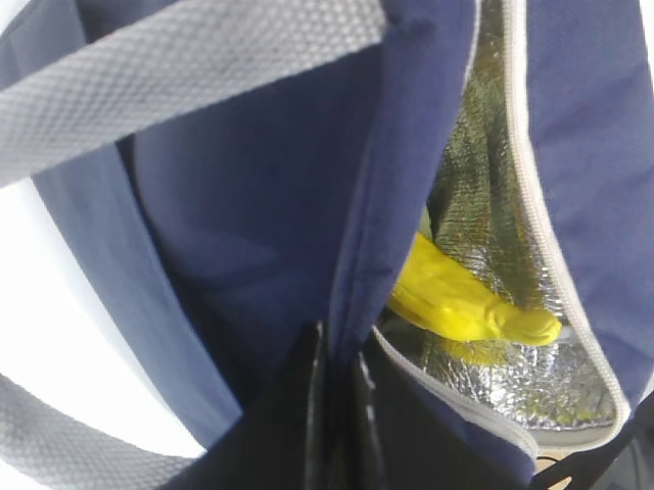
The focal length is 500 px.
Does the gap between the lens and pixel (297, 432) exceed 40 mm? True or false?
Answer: True.
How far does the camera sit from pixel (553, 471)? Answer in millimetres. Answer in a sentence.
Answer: Pixel (553, 471) has a depth from the camera of 569 mm.
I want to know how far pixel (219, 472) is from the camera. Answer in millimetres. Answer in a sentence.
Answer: Along the camera's viewing axis, pixel (219, 472) is 64 mm out.
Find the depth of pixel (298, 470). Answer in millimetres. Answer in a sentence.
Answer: Pixel (298, 470) has a depth from the camera of 66 mm.
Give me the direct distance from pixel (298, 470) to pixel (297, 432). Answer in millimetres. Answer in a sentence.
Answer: The segment joining pixel (298, 470) and pixel (297, 432) has a length of 8 mm.
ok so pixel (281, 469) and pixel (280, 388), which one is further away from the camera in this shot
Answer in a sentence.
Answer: Ranking pixel (281, 469) and pixel (280, 388) by depth, the farther comes out as pixel (280, 388).
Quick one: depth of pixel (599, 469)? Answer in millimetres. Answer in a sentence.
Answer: The estimated depth of pixel (599, 469) from the camera is 549 mm.
